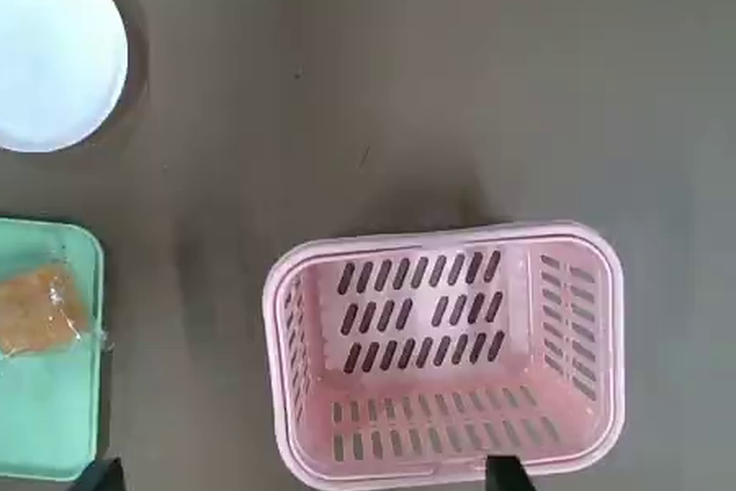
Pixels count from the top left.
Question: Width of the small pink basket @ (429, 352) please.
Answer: 27.7 centimetres

